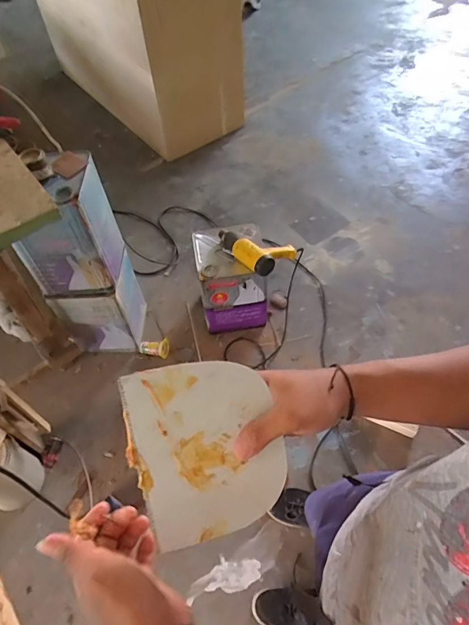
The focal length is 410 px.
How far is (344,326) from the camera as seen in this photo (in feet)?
5.492

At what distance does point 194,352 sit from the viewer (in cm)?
163.3

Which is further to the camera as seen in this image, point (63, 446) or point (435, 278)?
point (435, 278)

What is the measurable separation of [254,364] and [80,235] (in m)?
0.818

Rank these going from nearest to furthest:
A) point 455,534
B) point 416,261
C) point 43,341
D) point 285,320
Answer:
point 455,534
point 43,341
point 285,320
point 416,261

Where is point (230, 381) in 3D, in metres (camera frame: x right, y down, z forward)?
(-0.003, 0.058, 0.345)

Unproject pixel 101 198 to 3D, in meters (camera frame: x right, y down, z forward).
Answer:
(-0.406, -0.346, 1.261)

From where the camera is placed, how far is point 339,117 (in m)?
2.553

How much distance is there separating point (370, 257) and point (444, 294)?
34.1 centimetres

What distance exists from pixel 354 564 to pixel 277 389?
0.159 meters

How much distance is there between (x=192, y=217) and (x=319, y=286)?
2.285 ft

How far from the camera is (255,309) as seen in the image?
59.62 inches

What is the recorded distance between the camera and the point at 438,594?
0.261 m

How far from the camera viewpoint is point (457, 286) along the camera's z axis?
1.742m

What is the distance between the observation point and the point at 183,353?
161.2 centimetres

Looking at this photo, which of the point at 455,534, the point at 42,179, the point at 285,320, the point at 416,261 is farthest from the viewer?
the point at 416,261

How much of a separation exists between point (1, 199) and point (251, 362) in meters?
1.061

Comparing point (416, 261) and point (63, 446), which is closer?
point (63, 446)

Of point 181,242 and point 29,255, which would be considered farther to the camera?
point 181,242

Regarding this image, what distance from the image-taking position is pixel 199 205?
2.116 meters

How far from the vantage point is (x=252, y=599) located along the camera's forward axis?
3.697ft

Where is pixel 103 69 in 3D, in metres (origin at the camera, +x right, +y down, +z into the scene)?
(-0.768, -1.432, 2.437)

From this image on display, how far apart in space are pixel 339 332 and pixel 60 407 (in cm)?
110.0
